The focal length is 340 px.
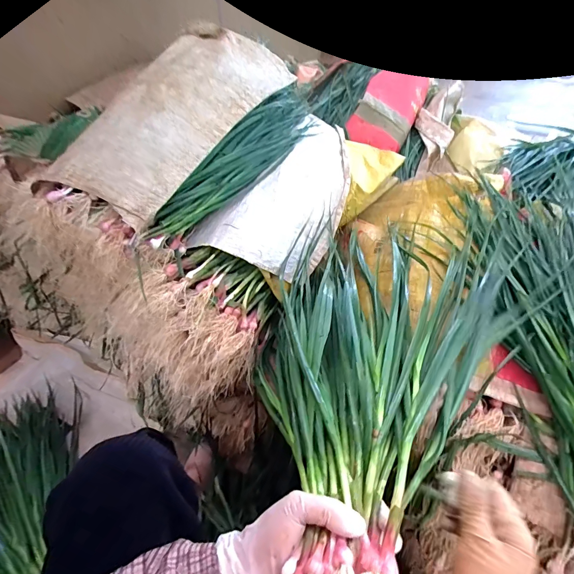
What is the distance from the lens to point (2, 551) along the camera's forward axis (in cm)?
61.1

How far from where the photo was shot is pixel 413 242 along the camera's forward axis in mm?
590

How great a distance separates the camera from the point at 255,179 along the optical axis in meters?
0.625

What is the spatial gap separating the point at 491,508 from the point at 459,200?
0.482 meters

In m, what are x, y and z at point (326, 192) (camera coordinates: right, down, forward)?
(0.073, -0.173, 0.630)

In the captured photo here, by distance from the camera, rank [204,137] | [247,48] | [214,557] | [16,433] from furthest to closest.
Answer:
[16,433] → [247,48] → [204,137] → [214,557]

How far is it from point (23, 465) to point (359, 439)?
0.840 m

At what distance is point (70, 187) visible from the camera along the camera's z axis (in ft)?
1.606

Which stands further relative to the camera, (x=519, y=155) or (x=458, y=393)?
(x=519, y=155)

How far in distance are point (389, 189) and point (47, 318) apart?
0.918m

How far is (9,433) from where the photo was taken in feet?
2.710

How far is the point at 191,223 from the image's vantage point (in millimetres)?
561

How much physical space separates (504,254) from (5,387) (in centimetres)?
127.3

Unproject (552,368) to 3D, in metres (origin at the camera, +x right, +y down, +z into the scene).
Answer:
(0.341, 0.105, 0.441)

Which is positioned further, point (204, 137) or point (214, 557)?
point (204, 137)

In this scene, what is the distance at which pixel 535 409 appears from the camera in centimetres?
45.2

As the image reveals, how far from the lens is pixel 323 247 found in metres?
0.608

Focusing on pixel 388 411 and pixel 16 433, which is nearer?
pixel 388 411

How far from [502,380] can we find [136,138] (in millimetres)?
625

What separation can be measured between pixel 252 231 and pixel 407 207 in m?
0.339

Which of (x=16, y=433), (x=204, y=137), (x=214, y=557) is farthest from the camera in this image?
(x=16, y=433)

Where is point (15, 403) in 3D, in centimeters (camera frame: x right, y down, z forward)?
(-73.4, 31.5, 92.7)

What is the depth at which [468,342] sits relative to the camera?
0.417m
